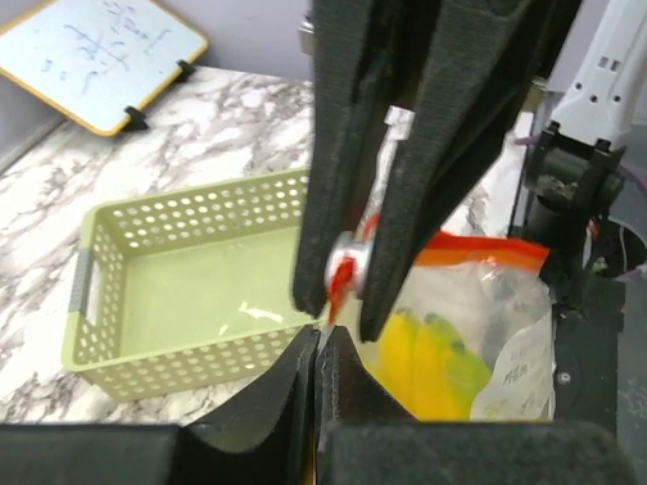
Operator: From the camera's point of view, is the surface at column 596, row 289 or the surface at column 105, row 28 farther away?
Robot: the surface at column 105, row 28
Operator: Order the surface at column 80, row 289 and the surface at column 422, row 152 by distance to the camera: which is closest?
Robot: the surface at column 422, row 152
Operator: Which is farther away in this picture, the surface at column 104, row 234 or the surface at column 267, row 149?
Robot: the surface at column 267, row 149
